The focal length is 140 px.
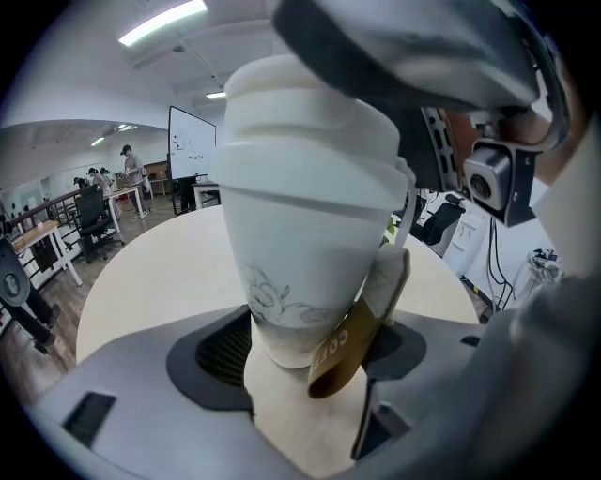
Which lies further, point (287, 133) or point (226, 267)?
point (226, 267)

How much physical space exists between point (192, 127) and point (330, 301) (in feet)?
7.905

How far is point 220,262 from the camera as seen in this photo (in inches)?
10.76

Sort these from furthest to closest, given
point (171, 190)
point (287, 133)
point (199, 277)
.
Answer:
point (171, 190) → point (199, 277) → point (287, 133)

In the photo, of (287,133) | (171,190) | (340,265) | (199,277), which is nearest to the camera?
(287,133)

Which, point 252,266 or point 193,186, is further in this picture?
point 193,186

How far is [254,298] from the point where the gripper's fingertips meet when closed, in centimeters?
4.8

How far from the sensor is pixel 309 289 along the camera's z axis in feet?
0.211

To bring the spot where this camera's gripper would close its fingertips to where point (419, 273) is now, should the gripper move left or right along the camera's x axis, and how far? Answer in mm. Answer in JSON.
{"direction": "right", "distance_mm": 276}

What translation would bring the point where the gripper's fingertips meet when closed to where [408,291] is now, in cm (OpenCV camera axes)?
(20.3, 5.1, 11.3)

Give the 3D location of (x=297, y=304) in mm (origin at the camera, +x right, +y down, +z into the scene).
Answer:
(-1, 36, 71)

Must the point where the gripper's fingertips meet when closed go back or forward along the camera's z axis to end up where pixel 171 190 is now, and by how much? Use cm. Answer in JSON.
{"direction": "forward", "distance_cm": 115.7}

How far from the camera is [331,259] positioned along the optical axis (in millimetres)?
56

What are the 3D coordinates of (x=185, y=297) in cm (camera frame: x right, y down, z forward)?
(-18.3, 9.8, 18.1)

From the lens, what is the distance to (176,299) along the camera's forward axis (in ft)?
0.569

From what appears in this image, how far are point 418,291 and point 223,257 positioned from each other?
0.416m

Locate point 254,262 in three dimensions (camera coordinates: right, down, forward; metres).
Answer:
(-0.021, 0.012, 0.064)

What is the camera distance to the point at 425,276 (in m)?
0.260

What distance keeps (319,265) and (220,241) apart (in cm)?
37.1

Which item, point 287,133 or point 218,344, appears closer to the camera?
point 287,133

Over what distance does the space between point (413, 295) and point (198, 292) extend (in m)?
0.382

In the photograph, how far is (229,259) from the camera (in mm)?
289

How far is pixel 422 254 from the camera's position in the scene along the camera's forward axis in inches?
13.71

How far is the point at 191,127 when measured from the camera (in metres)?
1.277

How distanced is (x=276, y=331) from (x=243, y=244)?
7.3cm

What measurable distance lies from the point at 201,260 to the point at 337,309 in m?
0.308

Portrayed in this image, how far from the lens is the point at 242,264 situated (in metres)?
0.070
